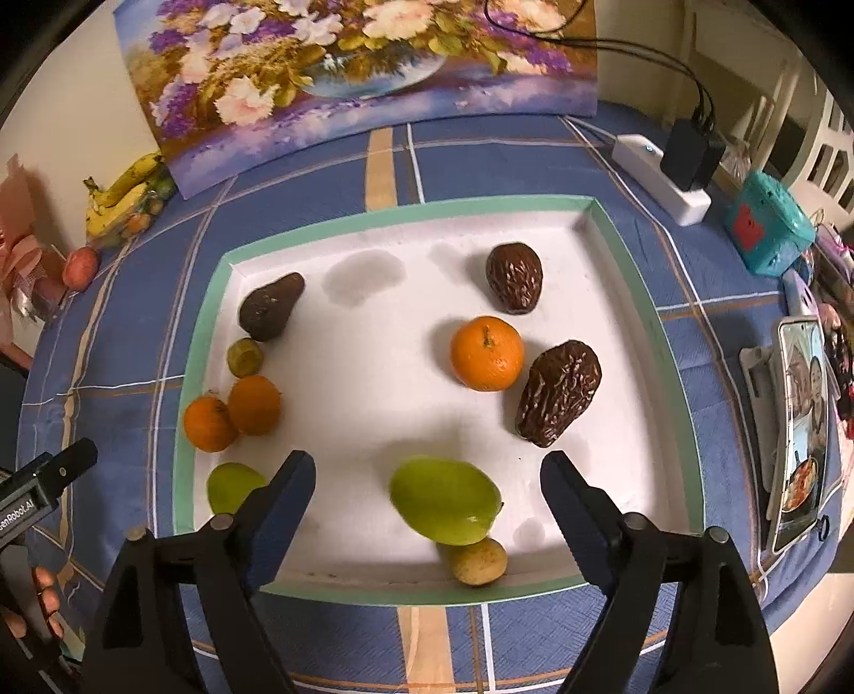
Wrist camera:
Toward the small yellow fruit at (478, 561), the wrinkled brown fruit at (558, 393) must move in the image in this vertical direction: down.
the on-screen vertical direction for getting the large green fruit at (446, 499) to the wrinkled brown fruit at (558, 393) is up
Vertical direction in the photo, the large green fruit at (446, 499) to the lone orange at (487, 354): up.
